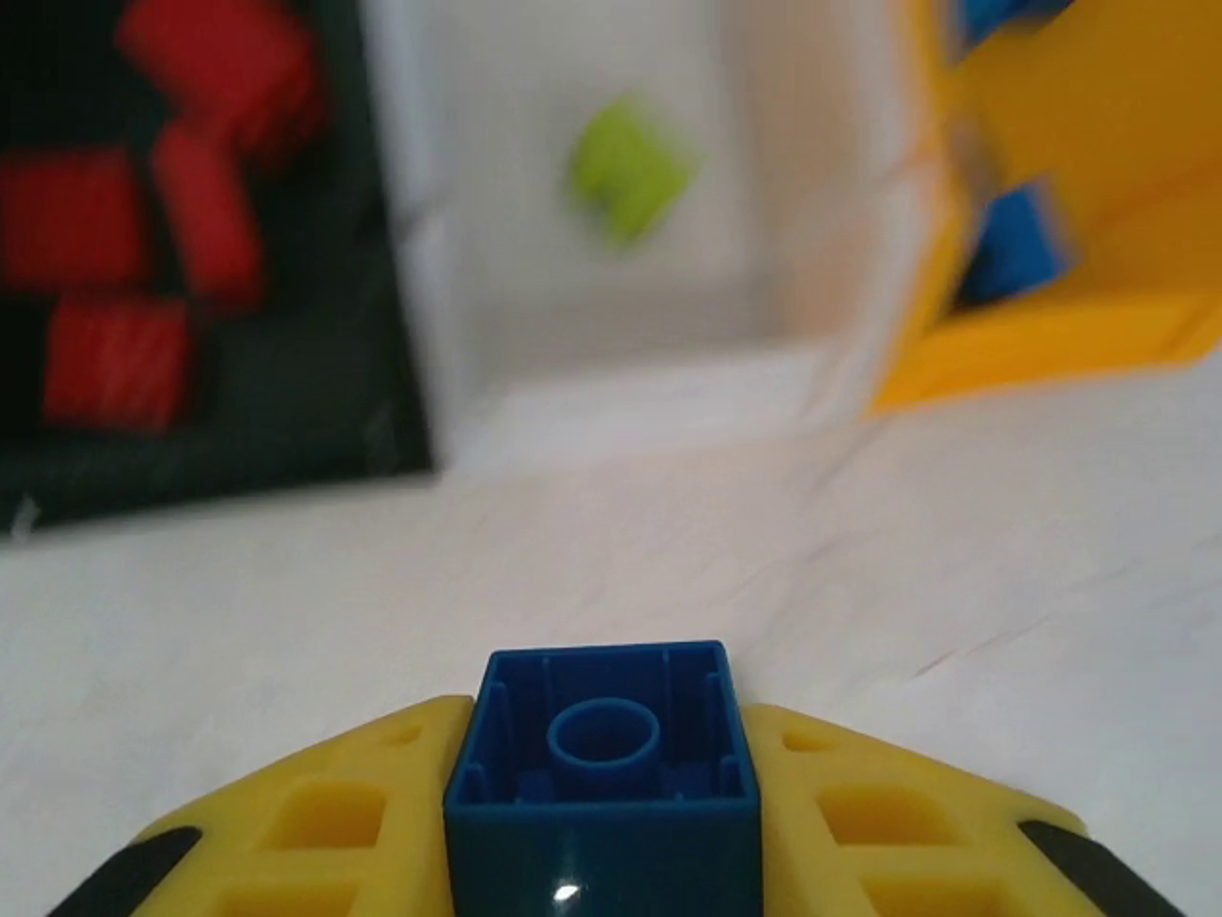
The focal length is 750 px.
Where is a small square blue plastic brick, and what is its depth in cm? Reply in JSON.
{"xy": [592, 820], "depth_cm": 6.5}
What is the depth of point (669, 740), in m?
0.085
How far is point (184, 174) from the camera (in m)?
0.192
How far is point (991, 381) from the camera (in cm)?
22.2
